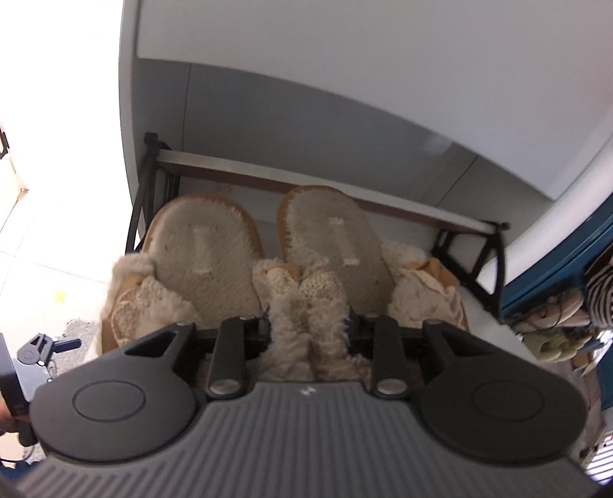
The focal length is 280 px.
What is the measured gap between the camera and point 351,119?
35.1cm

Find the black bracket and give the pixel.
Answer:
(142, 207)

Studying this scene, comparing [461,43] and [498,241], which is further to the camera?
[498,241]

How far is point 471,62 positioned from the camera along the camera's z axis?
0.457 ft

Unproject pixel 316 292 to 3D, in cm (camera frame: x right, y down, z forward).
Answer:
(0.4, 2.3, 11.2)

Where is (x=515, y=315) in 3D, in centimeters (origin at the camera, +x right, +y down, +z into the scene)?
(60.7, 23.1, 64.8)

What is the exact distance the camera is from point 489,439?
3.4 centimetres

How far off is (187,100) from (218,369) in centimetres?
35.0

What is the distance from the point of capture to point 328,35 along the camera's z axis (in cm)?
13.2

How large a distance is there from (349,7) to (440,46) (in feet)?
0.20

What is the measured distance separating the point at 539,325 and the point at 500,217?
48.0 centimetres

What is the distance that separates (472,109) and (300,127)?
9.25 inches

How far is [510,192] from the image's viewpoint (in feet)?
1.10

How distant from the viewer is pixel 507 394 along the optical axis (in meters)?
0.04

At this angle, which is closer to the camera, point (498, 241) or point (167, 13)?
point (167, 13)

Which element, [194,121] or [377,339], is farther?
[194,121]

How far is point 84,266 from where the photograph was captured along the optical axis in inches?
26.69

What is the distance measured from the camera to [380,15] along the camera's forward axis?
12.0 cm
